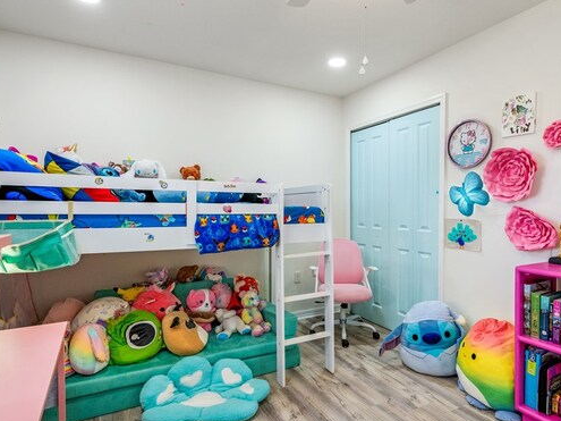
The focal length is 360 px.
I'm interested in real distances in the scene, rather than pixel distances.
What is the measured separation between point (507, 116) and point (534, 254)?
0.94m

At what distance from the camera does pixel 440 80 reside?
9.21 feet

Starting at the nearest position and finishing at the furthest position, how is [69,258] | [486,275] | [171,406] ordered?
1. [69,258]
2. [171,406]
3. [486,275]

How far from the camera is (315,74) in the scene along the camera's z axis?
3.35m

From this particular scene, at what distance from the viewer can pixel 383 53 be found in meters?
2.87

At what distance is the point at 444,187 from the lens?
109 inches

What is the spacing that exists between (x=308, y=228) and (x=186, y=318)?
1.08 m

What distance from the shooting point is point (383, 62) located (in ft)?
10.0

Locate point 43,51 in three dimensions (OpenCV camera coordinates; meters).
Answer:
(-1.76, -1.19, 2.76)

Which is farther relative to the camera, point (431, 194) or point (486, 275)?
point (431, 194)

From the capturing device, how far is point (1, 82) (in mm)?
2639

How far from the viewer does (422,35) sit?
2564 mm

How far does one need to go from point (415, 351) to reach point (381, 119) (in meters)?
2.12

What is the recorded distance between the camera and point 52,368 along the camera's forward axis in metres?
1.06

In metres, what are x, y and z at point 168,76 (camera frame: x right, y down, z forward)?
(-0.98, -1.18, 3.18)

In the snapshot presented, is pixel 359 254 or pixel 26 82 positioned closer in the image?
pixel 26 82

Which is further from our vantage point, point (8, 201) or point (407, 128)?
point (407, 128)

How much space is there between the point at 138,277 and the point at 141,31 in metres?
1.90

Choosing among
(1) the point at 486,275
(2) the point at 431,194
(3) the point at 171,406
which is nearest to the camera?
(3) the point at 171,406

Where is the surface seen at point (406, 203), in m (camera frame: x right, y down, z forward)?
(1.17, -0.06, 3.21)

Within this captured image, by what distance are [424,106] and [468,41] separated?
22.5 inches

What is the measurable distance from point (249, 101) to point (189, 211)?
1.75 metres

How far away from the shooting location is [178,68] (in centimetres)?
322
